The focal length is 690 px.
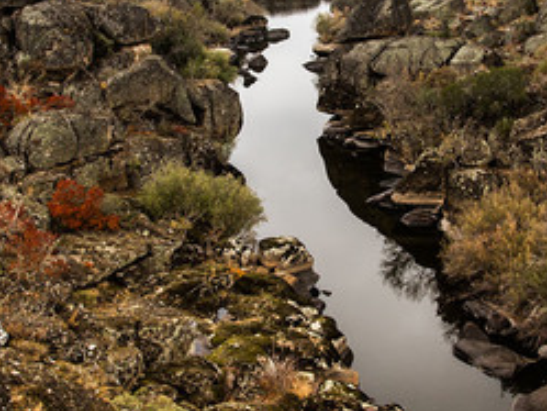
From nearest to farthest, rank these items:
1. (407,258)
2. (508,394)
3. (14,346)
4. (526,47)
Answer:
(14,346), (508,394), (407,258), (526,47)

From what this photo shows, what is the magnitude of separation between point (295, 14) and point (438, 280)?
50973 mm

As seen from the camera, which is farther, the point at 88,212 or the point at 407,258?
the point at 407,258

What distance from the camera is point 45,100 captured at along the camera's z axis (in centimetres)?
3096

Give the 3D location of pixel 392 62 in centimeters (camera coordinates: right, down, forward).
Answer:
(744, -892, 4227)

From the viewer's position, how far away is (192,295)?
22941 mm

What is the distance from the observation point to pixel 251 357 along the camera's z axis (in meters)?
19.3

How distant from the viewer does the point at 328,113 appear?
1851 inches

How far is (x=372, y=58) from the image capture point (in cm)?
4443

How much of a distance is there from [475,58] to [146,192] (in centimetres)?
2083

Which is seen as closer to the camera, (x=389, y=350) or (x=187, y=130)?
(x=389, y=350)

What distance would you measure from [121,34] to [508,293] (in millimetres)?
22933

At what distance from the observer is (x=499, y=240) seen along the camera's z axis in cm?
2539

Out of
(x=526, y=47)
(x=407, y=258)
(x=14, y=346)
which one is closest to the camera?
(x=14, y=346)

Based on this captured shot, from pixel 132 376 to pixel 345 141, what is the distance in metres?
27.5

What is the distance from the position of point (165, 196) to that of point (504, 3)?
28503mm

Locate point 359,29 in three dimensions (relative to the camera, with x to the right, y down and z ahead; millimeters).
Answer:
(6330, -12890, 49706)

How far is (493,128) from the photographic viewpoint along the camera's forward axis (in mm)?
31512

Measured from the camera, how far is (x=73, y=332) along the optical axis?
1863 centimetres

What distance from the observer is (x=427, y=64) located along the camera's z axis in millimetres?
40843

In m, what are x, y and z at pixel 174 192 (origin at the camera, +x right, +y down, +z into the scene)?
(-3.83, -0.55, 27.46)

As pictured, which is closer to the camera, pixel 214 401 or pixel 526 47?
pixel 214 401

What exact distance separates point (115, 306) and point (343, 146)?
2408 cm
